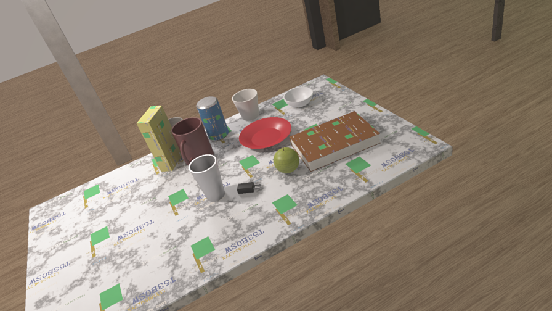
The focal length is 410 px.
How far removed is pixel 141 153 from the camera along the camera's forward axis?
9.152 ft

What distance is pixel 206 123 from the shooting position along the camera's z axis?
121.6 cm

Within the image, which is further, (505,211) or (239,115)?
(505,211)

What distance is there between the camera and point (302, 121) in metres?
1.23

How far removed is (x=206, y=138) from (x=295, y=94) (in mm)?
349

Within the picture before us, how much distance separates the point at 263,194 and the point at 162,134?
0.35m

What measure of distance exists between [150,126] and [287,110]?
0.43m

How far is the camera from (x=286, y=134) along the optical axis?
1161 millimetres

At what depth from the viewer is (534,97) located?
7.550 ft

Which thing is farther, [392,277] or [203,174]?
[392,277]

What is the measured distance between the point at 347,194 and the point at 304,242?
3.124ft

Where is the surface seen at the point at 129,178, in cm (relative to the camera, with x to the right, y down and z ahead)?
(-43.1, 6.6, 120.1)

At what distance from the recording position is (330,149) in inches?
40.95

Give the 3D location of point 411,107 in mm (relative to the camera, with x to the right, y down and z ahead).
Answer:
(827, -295, 2497)

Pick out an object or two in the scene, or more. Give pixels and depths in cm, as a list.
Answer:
- bowl [298, 96]: 133.8 cm
- box [159, 138]: 112.4 cm
- cup [247, 107]: 126.6 cm

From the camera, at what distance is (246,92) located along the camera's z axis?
1.32 meters

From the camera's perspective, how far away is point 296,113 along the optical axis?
1.27 m

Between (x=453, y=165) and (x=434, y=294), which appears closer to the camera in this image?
(x=434, y=294)
